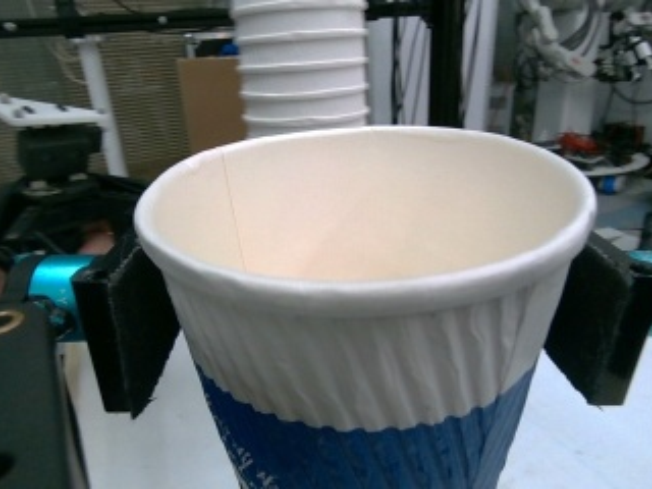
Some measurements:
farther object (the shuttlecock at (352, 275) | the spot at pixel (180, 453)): Not in view.
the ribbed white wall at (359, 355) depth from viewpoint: 5.3 cm.
